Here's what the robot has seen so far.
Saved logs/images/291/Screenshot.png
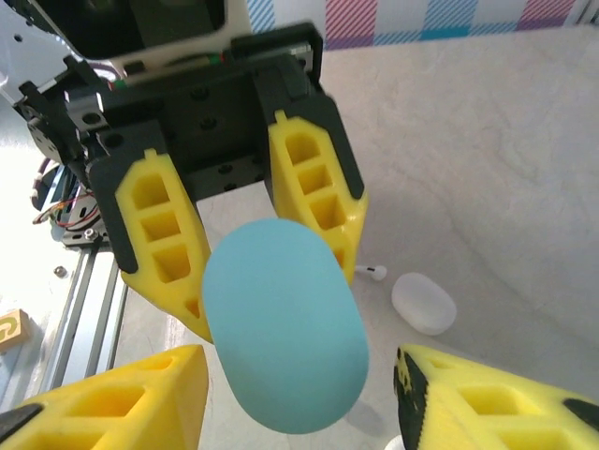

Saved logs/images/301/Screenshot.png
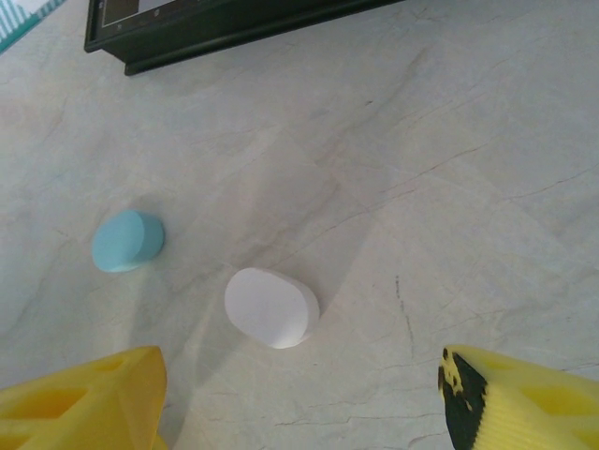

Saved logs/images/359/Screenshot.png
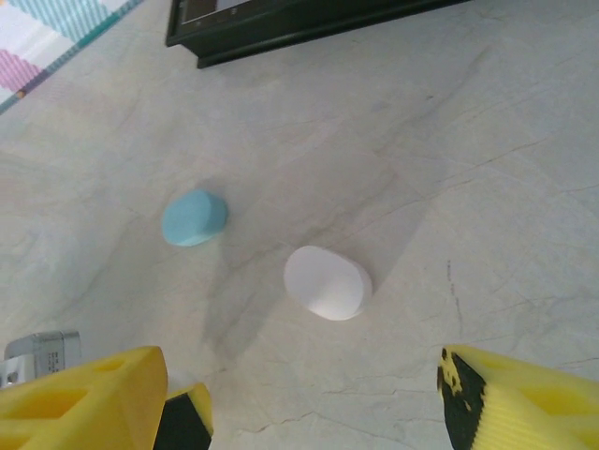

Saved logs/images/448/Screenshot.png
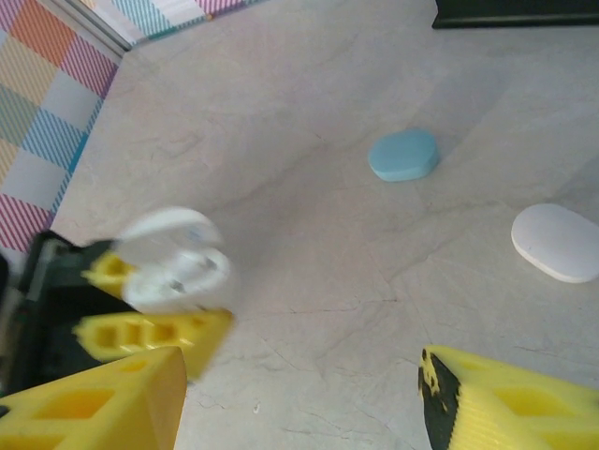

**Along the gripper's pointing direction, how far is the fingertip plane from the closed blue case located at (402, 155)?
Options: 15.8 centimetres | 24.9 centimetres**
24.9 centimetres

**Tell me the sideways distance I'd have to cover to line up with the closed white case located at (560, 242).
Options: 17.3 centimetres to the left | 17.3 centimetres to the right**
17.3 centimetres to the right

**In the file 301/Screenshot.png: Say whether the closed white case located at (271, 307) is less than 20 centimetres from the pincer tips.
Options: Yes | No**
Yes

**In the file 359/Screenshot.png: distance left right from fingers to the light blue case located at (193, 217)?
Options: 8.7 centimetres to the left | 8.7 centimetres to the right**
8.7 centimetres to the left

